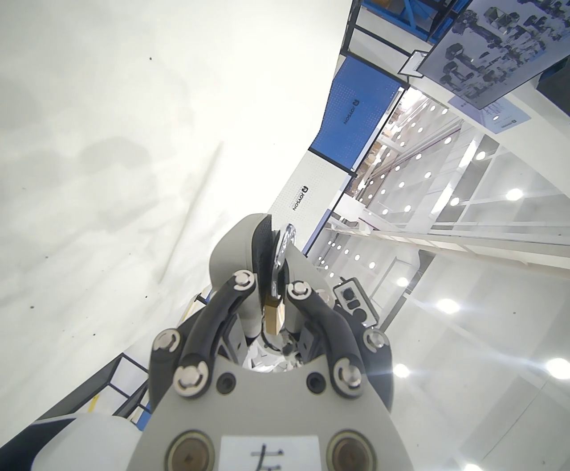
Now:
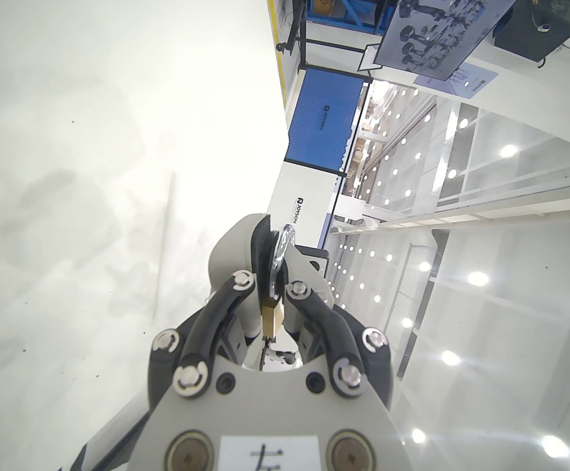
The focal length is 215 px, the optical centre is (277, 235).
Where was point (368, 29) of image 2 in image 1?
[421, 34]
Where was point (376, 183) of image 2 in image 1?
[380, 191]
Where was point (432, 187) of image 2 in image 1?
[432, 209]
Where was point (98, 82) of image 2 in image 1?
[188, 23]
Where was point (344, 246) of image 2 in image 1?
[332, 243]
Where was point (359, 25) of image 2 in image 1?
[412, 27]
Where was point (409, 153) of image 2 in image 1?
[419, 170]
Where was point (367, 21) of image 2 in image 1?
[422, 25]
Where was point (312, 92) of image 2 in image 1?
[346, 81]
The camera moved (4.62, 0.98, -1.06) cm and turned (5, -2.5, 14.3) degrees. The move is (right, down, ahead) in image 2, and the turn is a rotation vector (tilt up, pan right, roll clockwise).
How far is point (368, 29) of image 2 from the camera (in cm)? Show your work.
Same point in image 1: (421, 34)
Lens distortion: too large to triangulate
Estimated depth ~ 221.1 cm
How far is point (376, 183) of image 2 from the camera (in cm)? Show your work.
Same point in image 1: (380, 191)
Lens distortion: small
With the camera's turn undone = (380, 191) rotated by (-5, 2.5, -14.3) degrees = (378, 184)
Disparity in x = 378 - 376 = 2 px, too small to triangulate
Estimated depth ~ 689.3 cm
